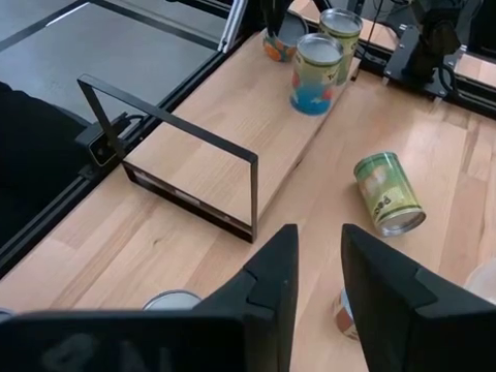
<question>Would the gripper have to move left or right to meet the green-labelled can at <391, 202>?</question>
<answer>right</answer>
<question>Which direction along the image's vertical axis must the gripper shift to point at the silver-topped can at <317, 58>?</question>
<answer>up</answer>
<question>Still short of the green-labelled can at <391, 202> after the jaws advance 380 mm straight ahead?</question>
<answer>No.</answer>
